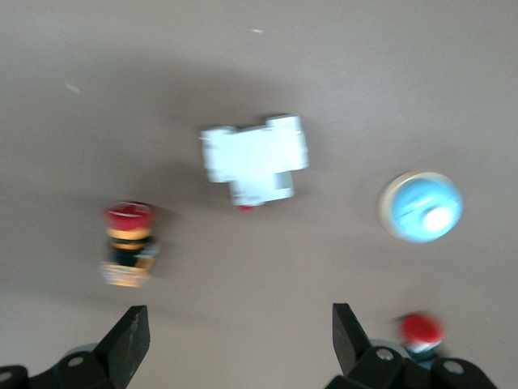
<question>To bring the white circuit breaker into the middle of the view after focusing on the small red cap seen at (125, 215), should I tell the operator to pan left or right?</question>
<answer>Right</answer>
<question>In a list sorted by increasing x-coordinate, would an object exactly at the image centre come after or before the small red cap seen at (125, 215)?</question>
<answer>After</answer>
